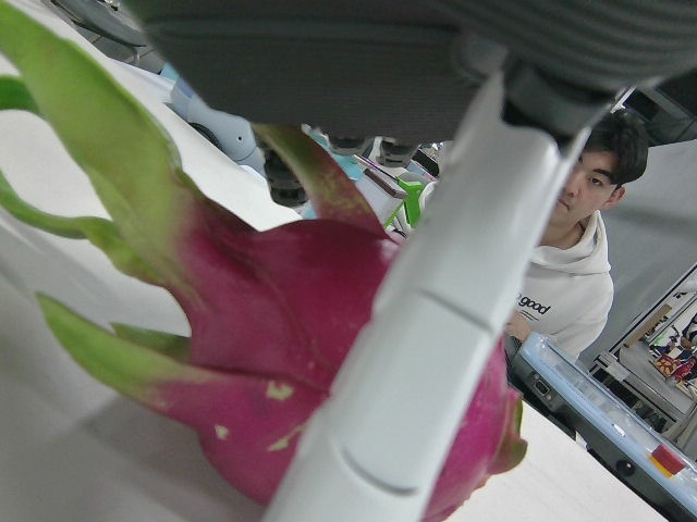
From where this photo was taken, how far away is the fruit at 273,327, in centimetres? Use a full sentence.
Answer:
The photo places the fruit at 273,327 at a depth of 13.1 centimeters.
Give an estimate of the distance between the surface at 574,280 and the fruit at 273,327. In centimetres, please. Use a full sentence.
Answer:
The Euclidean distance from the surface at 574,280 to the fruit at 273,327 measures 116.2 centimeters.
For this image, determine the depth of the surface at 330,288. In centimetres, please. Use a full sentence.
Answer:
From where the picture was taken, the surface at 330,288 is about 13.5 centimeters away.
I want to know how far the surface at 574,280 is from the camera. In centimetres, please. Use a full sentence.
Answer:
The surface at 574,280 has a depth from the camera of 116.1 centimeters.
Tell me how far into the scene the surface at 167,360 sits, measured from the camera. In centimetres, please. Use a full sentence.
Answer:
The distance between the lens and the surface at 167,360 is 12.2 centimeters.
